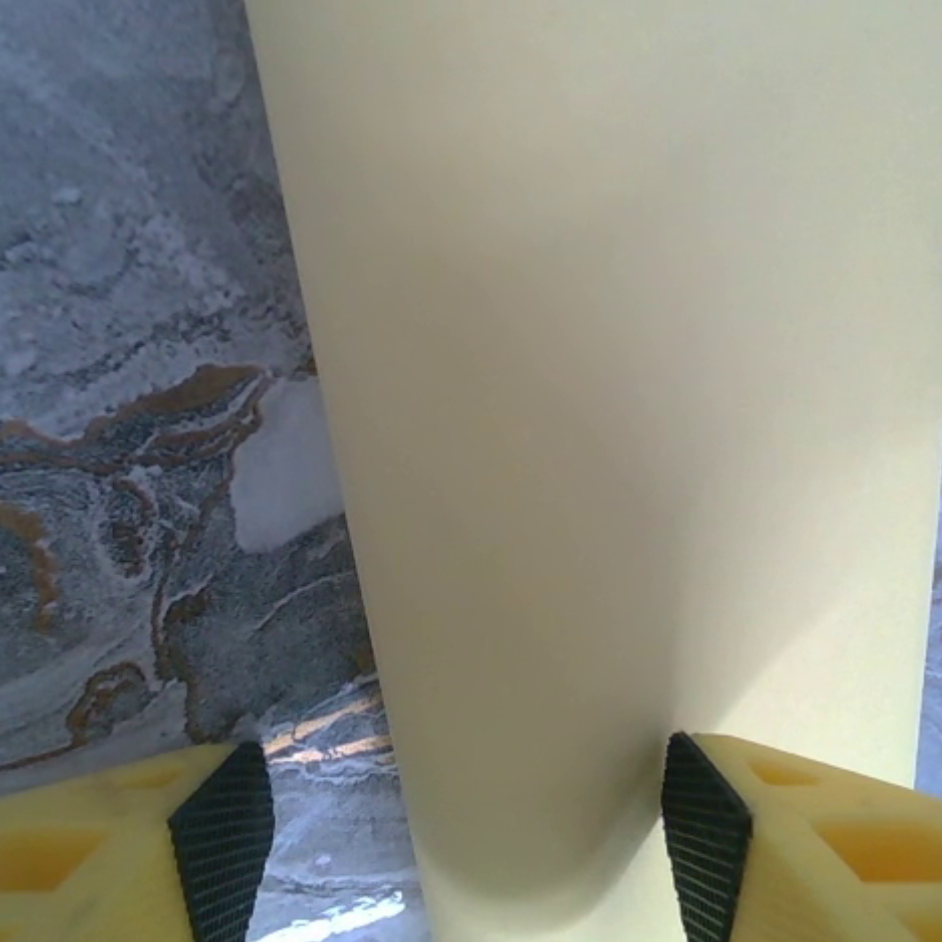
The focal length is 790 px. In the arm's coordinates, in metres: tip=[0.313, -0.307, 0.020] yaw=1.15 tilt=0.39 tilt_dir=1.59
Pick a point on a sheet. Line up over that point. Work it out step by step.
Sheet: pixel (641, 400)
Going straight down, the gripper lands at: (449, 754)
Gap right in the image: about 0.022 m
Gap up in the image: about 0.043 m
Image right, in the arm's axes = (cos(yaw), sin(yaw)) = (cos(1.15), sin(1.15)) = (0.408, 0.913)
Image up, in the arm's axes = (-sin(yaw), cos(yaw)) = (-0.913, 0.408)
Move = gap right * image right + gap up * image up = 0.022 * (0.408, 0.913) + 0.043 * (-0.913, 0.408) = (-0.030, 0.038) m
Goal = tip + move = (0.313, -0.307) + (-0.030, 0.038) = (0.283, -0.269) m
Length of the move = sqrt((-0.030)^2 + 0.038^2) = 0.048 m
Lined up before the move (within 0.02 m)? 0.048 >= 0.02, so no
